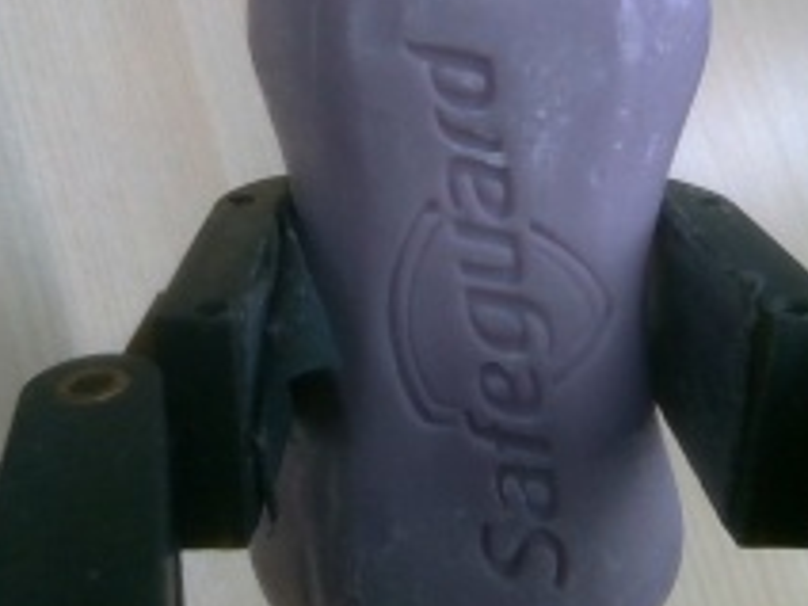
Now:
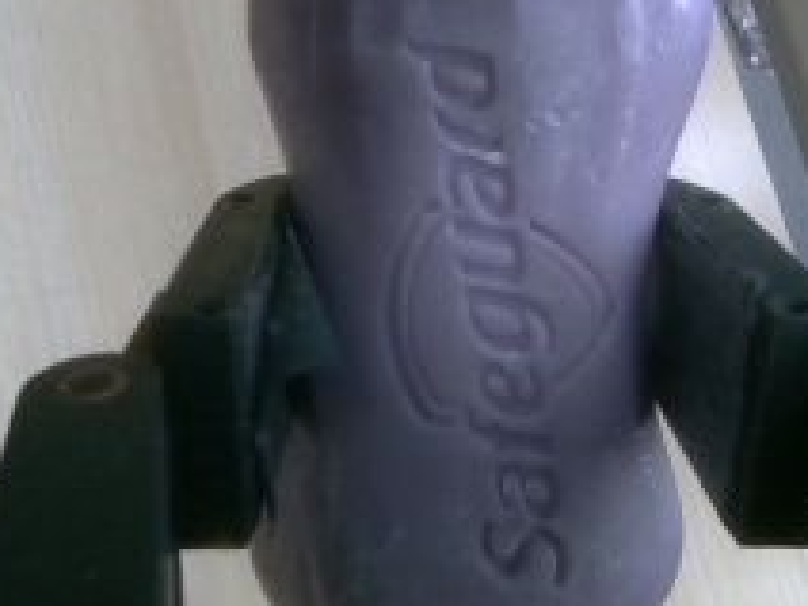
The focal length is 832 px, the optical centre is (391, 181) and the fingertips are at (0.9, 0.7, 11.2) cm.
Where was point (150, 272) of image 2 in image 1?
[140, 240]
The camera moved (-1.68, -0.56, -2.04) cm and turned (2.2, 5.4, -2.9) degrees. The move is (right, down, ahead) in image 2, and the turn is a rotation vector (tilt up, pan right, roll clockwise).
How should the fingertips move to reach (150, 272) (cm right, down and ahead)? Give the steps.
Same point in image 1: (140, 240)
Lens distortion: small
Without the rotation = (140, 240) rotated by (-2.2, -5.4, 2.9) degrees = (47, 259)
Parallax in x = 47 - 150 = -103 px
Pixels from centre = 47 - 391 = -344 px
Depth = (focal length × move right - pixels from centre × move ahead) / parallax = (832 × (-1.68) - (-344) × (-2.04)) / (-103) = (-1397.76 - 701.76) / (-103) = -2099.52 / (-103) = 20.4 cm
Right of the camera = (x - centre x) × depth / focal length = (150 - 391) × 20.4 / 832 = -5.9 cm
Down from the camera = (y - centre y) × depth / focal length = (272 - 181) × 20.4 / 832 = 2.2 cm
Offset = (right, down, depth) - fingertips = (-5.9, 2.2, 20.4) - (0.9, 0.7, 11.2) = (-6.8, 1.5, 9.2) cm
If I closed now, would that point be between the fingertips? no
